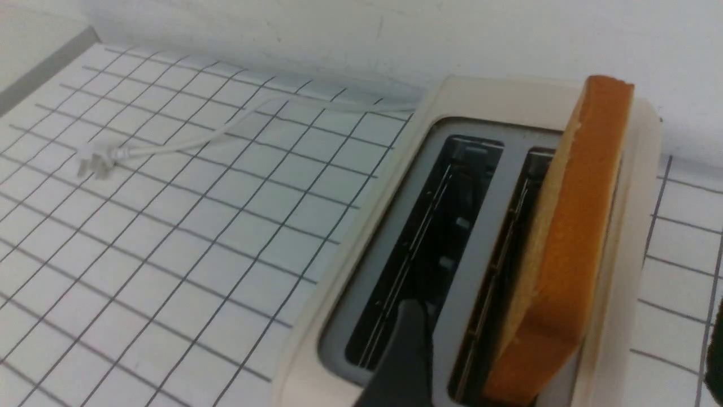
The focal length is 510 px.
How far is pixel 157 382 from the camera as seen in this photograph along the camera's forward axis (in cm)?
39.4

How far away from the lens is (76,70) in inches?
28.62

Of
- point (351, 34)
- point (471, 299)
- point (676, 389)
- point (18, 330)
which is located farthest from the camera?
point (351, 34)

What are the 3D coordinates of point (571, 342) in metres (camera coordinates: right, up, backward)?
(0.054, -0.035, -0.140)

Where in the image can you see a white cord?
[184,146]

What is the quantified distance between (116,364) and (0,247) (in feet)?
0.733

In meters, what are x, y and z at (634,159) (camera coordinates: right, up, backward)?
(0.120, 0.024, -0.235)

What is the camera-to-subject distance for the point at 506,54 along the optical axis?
456 millimetres

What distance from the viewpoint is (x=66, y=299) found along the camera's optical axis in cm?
46.2

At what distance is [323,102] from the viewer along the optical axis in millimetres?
567

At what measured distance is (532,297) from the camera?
0.145 metres

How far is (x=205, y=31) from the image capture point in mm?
664

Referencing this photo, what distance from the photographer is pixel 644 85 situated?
1.357ft

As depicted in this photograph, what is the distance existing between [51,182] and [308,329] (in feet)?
1.661

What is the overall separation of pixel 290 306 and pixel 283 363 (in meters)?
0.226

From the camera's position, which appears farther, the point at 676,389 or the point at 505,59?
the point at 505,59

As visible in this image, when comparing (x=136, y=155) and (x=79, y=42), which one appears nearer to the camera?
(x=136, y=155)
